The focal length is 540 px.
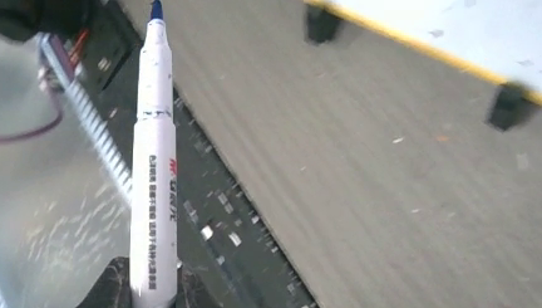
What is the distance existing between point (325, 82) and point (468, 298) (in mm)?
182

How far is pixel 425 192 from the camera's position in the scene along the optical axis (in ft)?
1.28

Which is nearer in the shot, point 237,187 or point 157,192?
point 157,192

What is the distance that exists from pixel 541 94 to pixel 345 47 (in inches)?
5.58

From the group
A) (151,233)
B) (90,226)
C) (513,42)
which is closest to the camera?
(151,233)

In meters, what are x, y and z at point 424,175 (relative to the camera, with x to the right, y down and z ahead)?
(0.100, 0.016, 0.391)

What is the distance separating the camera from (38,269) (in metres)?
0.69

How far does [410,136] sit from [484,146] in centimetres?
4.7

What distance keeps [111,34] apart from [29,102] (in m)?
0.20

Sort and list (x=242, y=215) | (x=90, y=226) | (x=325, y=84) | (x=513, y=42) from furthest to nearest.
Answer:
(x=90, y=226), (x=242, y=215), (x=325, y=84), (x=513, y=42)

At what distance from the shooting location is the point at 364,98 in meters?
0.42

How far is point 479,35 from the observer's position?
326 mm

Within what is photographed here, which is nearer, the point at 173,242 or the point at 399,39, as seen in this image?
the point at 173,242

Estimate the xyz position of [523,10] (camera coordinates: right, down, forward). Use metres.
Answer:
(0.117, -0.067, 0.291)

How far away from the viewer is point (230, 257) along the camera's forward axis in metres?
0.49

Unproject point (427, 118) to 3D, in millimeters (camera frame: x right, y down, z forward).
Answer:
(101, -22, 391)

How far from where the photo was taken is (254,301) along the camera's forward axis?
0.47 metres

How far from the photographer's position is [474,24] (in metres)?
0.32

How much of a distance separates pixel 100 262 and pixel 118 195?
0.09m

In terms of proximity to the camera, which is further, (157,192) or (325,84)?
(325,84)

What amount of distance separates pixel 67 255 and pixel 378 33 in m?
0.45

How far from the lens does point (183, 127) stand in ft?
1.72

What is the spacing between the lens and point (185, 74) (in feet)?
1.71
